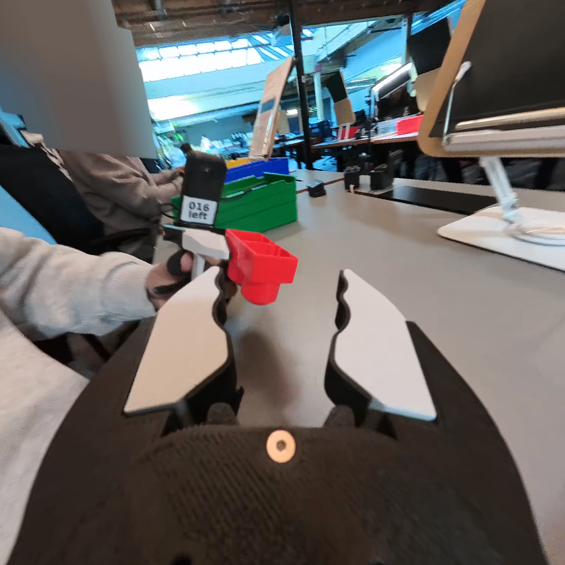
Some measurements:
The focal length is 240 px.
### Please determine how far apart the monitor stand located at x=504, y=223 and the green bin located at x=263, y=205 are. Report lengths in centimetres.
approx. 43.5 cm

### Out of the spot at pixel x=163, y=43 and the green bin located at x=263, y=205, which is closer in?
the green bin located at x=263, y=205

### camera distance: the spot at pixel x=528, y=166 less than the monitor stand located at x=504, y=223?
no

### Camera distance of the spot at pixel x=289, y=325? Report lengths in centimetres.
approx. 27.9 cm

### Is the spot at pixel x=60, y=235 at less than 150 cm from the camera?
yes

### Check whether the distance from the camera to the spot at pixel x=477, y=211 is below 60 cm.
yes

